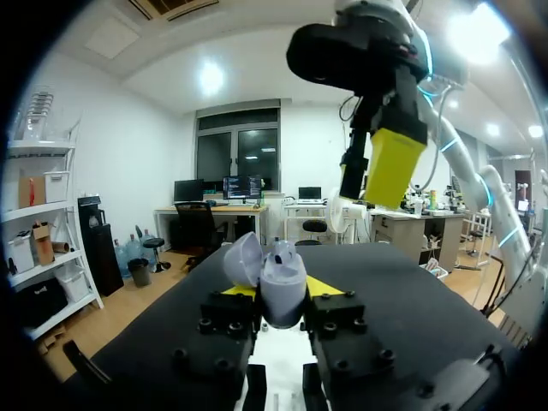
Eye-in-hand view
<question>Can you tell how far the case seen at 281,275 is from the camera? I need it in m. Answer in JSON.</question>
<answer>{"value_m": 0.09}</answer>
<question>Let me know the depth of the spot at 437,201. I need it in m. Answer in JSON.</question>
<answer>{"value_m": 1.34}</answer>
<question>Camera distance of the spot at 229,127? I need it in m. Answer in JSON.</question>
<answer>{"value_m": 2.97}</answer>
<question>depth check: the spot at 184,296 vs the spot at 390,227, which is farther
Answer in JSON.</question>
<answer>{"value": "spot at 390,227"}</answer>
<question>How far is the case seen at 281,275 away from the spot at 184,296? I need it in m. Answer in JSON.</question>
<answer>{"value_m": 0.35}</answer>
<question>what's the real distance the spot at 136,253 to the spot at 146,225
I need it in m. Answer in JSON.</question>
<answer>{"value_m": 0.57}</answer>
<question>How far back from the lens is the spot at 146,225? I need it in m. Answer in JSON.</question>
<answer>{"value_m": 2.05}</answer>
